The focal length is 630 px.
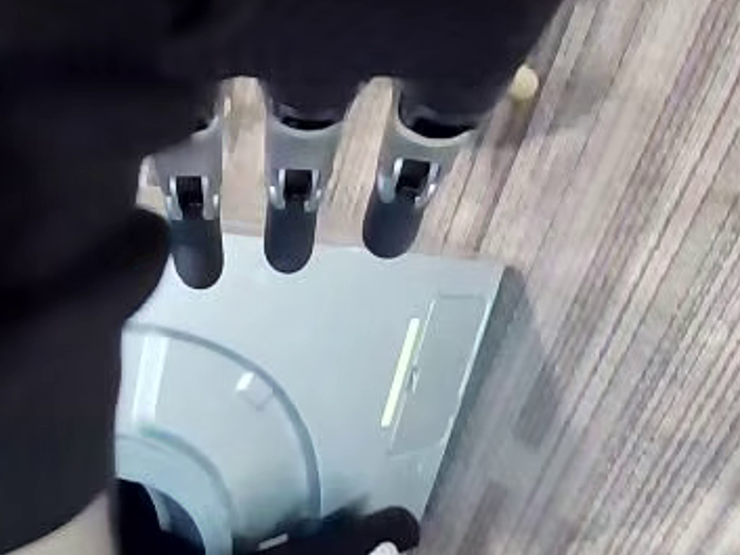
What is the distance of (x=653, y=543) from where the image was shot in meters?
0.532

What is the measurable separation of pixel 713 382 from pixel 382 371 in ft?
0.819

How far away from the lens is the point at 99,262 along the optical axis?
6.4 centimetres

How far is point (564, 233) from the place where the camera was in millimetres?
577

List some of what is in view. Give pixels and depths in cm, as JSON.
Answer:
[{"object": "grey metal washing machine", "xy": [328, 369], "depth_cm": 42.8}]

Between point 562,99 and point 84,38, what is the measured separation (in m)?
0.576

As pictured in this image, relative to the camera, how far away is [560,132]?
1.901 ft

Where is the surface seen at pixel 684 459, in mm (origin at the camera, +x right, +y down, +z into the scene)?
(244, 144, 520)

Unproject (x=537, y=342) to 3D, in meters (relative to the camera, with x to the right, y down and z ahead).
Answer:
(0.149, 0.060, 0.590)

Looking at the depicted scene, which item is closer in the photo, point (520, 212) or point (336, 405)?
point (336, 405)

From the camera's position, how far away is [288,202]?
0.488 feet

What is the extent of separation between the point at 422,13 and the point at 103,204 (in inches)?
1.43

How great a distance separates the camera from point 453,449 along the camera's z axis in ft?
2.098

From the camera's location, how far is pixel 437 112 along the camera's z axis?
0.362 ft

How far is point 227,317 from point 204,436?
0.250 ft

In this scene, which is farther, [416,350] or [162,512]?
[416,350]

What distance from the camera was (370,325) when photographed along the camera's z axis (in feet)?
1.476

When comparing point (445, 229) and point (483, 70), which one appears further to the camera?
point (445, 229)
